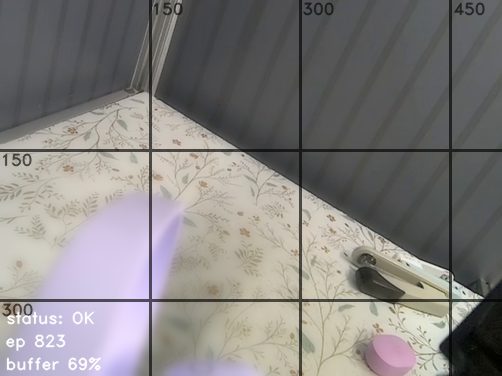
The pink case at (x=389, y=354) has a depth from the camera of 20 inches.
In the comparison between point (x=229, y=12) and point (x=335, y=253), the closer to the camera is point (x=335, y=253).
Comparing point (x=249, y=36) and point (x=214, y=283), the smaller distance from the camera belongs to point (x=214, y=283).
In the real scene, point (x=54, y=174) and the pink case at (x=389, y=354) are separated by 18 inches, point to point.
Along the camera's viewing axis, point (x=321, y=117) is 32 inches out.
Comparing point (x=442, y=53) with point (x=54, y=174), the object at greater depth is point (x=442, y=53).
